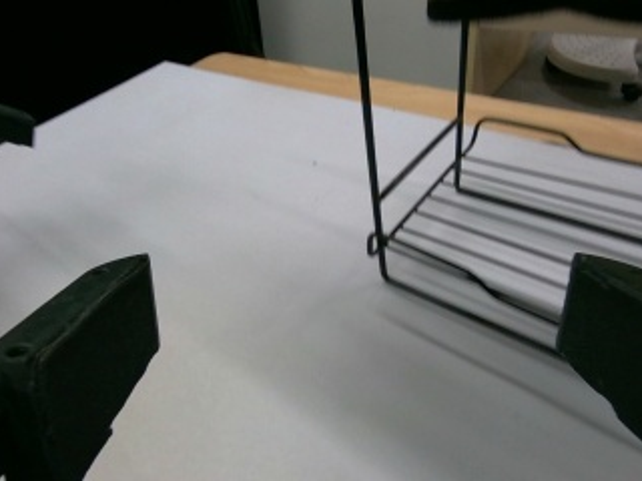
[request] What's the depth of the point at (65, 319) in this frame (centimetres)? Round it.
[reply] 7 centimetres
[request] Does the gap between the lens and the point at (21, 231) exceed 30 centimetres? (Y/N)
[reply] Y
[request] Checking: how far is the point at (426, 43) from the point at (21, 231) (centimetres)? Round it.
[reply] 137 centimetres
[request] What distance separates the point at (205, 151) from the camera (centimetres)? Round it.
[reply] 44 centimetres
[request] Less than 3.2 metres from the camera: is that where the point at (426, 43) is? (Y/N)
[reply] Y
